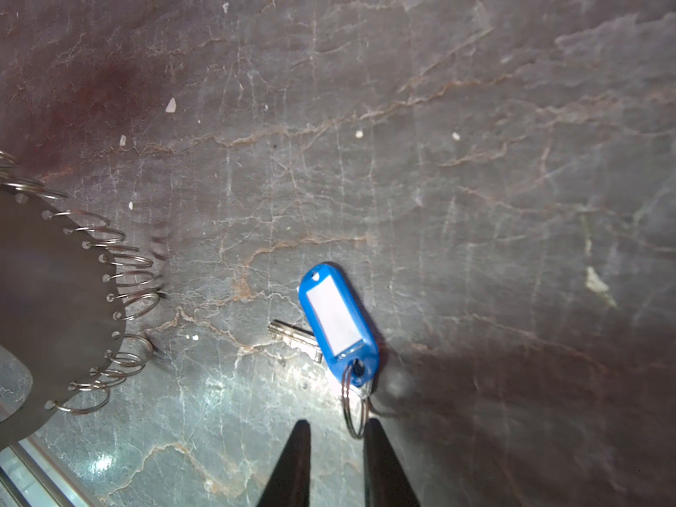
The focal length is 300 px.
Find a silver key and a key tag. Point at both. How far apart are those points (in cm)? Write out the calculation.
Silver key: pixel (297, 337), depth: about 13.5 cm
Key tag: pixel (333, 313), depth: about 12.3 cm
Gap in the image plane: about 2.0 cm
Depth gap = 13.5 - 12.3 = 1.2 cm
Straight-line distance = sqrt(gap in the image plane^2 + depth gap^2) = sqrt(2.0^2 + 1.2^2) = 2.3 cm
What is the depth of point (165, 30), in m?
0.188
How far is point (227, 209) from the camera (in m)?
0.157
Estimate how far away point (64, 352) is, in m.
0.144
